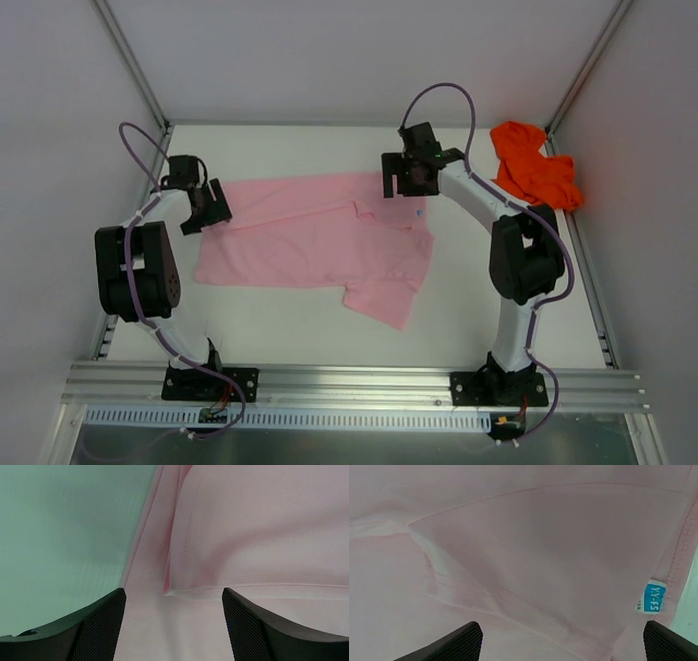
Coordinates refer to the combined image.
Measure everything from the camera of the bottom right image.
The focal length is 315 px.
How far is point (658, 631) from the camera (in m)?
0.13
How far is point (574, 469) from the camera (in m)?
0.20
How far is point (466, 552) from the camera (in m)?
0.22
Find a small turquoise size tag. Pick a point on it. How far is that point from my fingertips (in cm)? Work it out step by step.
Where the fingertips would meet: at (561, 628), depth ≈ 14.9 cm
Small turquoise size tag: at (653, 596), depth ≈ 21.4 cm
Ahead = object depth - fingertip depth = 21.4 - 14.9 = 6.5 cm
Right of the fingertips ≈ 6.2 cm
Down from the fingertips ≈ -1.4 cm
Straight-line distance = √(ahead² + right² + down²) = √(6.5² + 6.2² + (-1.4)²) = 9.1 cm
